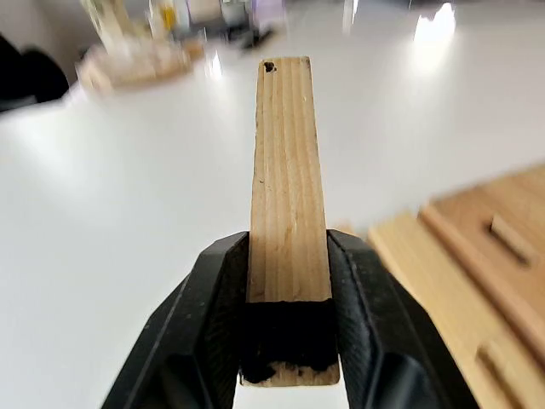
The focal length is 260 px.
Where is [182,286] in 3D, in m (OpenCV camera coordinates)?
(-0.024, 0.016, 0.064)

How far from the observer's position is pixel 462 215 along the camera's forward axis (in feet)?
0.621

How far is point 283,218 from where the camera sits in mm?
96

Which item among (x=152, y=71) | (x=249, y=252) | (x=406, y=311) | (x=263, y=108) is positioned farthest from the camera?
(x=152, y=71)

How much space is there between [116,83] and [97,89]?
0.051 meters

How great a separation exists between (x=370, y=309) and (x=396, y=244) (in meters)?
0.140

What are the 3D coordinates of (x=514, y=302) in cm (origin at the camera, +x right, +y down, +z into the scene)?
(13.2, 4.6, 14.3)

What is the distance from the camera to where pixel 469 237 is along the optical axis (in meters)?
0.176

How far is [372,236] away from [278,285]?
13.0 cm

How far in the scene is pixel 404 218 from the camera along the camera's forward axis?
0.198 m

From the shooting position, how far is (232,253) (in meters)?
0.075

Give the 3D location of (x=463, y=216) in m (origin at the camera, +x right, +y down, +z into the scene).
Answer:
(0.134, -0.003, 0.189)

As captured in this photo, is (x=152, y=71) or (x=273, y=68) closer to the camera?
(x=273, y=68)

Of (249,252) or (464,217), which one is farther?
(464,217)

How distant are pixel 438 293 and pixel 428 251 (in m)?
0.032

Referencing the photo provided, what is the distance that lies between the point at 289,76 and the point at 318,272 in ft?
0.338

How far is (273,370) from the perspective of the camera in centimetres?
7.6

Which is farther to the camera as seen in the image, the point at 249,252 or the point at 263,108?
the point at 263,108

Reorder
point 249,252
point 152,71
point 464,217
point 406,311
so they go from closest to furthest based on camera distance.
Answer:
point 406,311, point 249,252, point 464,217, point 152,71

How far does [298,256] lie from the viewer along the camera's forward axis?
0.288 feet

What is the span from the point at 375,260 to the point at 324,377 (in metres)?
0.037

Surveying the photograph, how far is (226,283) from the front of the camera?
6.8cm

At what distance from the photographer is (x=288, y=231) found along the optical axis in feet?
0.306
